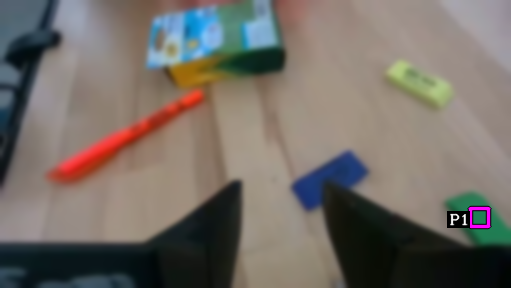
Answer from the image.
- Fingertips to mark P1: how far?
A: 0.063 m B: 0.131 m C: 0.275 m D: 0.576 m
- B
